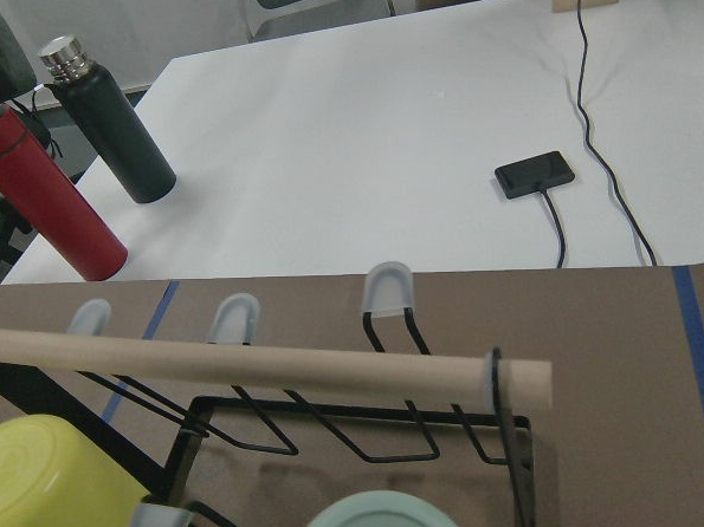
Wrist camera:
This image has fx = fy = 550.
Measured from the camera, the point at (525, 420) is 11 in away.
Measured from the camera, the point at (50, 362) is 8 in away.
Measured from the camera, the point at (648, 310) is 12 in away.
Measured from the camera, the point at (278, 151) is 29 in away.
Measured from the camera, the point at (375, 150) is 26 in away.
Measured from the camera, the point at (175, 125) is 34 in away.
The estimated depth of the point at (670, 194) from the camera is 19 in.
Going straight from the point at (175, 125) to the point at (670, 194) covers 28 in.
